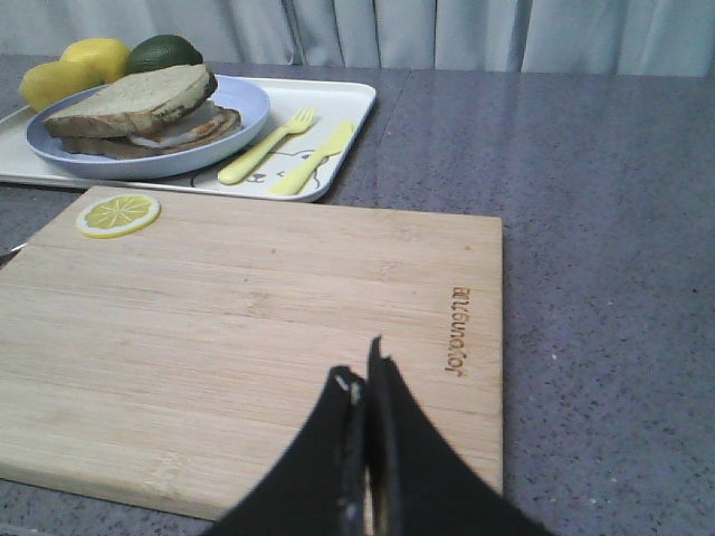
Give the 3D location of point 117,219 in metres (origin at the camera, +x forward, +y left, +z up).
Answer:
(0.406, 0.173, 0.026)

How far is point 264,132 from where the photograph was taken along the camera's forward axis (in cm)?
56.7

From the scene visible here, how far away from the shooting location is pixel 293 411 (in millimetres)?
267

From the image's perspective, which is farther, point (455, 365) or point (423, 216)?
point (423, 216)

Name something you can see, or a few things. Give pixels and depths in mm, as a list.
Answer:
- wooden cutting board (258,324): 316 mm
- sandwich (140,106): 470 mm
- yellow fork (269,146): 523 mm

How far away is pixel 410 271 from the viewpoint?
1.146 feet

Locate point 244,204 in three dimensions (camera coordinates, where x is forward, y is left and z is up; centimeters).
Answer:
(42.4, 8.5, 3.9)

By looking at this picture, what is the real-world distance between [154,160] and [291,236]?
0.496ft

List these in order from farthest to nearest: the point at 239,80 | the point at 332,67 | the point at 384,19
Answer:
1. the point at 332,67
2. the point at 384,19
3. the point at 239,80

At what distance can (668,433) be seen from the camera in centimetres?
26.8

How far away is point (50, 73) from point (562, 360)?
582 millimetres

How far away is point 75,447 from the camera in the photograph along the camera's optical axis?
0.843ft

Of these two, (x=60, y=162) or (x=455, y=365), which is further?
(x=60, y=162)

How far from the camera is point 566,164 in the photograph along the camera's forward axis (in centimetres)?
49.4

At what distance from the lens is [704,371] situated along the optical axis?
298 millimetres

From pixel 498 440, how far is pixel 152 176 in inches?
14.11

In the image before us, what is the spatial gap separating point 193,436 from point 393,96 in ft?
1.602

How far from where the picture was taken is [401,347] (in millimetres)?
297
